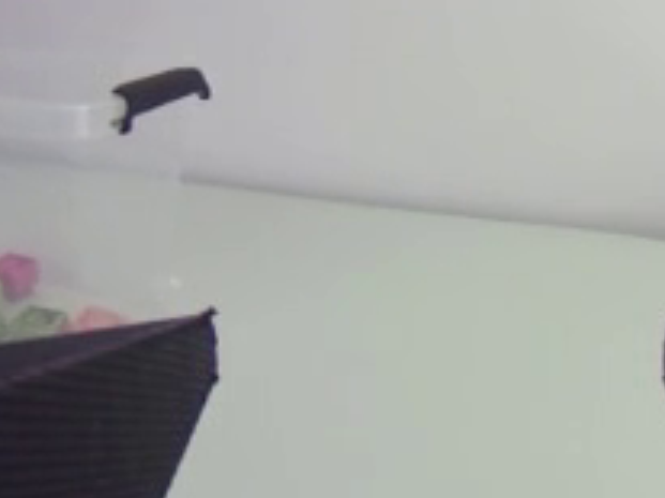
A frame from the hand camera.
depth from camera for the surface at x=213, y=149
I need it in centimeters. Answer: 84.3
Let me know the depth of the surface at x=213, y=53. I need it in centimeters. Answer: 80.0
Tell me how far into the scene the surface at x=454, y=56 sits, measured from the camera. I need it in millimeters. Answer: 752
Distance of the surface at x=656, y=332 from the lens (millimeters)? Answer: 544
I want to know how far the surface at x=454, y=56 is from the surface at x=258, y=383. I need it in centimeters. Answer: 44.8
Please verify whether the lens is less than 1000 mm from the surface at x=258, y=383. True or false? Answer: True
